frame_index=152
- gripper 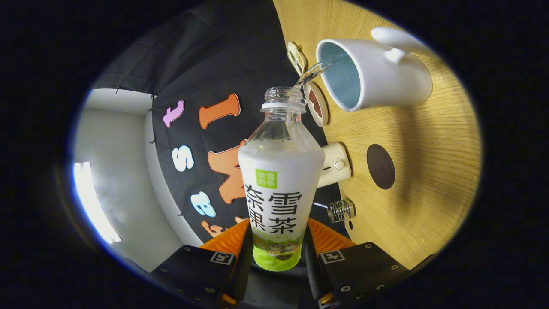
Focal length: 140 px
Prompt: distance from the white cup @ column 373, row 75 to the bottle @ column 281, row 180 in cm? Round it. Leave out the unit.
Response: 9

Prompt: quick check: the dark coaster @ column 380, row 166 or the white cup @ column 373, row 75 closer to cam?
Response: white cup

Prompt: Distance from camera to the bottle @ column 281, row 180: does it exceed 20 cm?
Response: no

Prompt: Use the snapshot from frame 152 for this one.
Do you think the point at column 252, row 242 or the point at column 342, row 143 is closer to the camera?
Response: point at column 252, row 242

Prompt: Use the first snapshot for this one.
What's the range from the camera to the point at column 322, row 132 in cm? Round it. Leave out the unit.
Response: 63

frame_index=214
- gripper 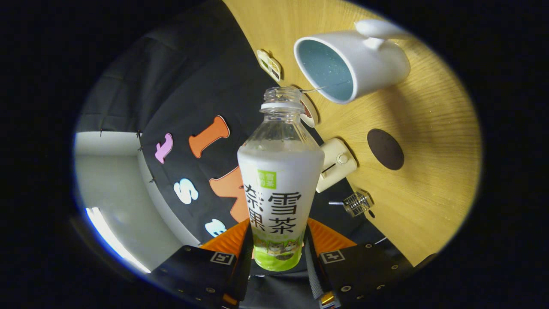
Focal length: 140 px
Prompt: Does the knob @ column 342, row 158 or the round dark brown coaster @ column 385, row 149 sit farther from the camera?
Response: knob

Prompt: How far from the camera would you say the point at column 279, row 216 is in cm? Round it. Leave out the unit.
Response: 9

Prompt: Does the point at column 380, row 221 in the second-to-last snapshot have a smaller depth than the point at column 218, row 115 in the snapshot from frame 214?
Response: yes

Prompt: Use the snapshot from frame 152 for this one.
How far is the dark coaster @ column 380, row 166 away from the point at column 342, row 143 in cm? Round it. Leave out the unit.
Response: 21

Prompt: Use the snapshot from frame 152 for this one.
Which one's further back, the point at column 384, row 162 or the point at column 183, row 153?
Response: point at column 183, row 153

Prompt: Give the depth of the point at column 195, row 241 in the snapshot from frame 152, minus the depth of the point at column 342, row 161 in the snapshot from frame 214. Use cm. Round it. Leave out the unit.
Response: 88

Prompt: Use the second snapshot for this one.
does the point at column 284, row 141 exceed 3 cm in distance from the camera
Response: yes

